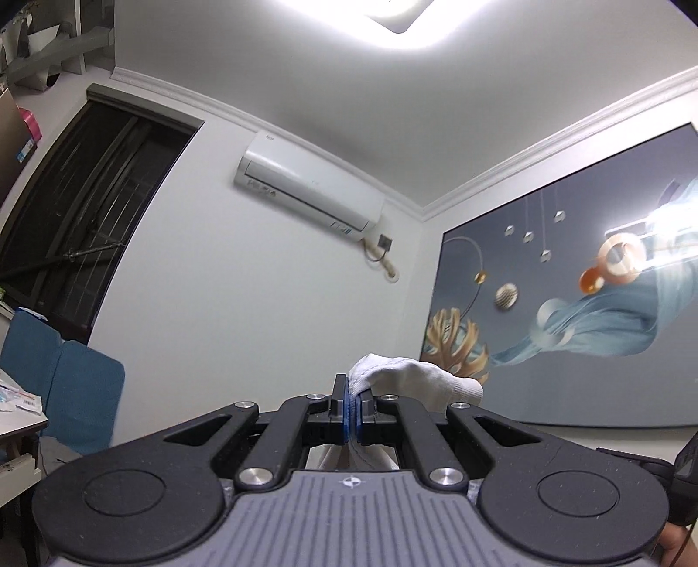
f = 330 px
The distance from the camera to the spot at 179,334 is 1.40 m.
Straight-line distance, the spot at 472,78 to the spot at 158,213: 1.62 m.
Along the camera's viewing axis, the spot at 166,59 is 1.23 m out.
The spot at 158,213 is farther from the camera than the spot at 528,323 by 0.36 m.
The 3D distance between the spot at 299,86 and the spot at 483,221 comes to 1.15 m.
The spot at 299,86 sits 1.36 m from the camera.
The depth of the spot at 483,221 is 1.48 m.
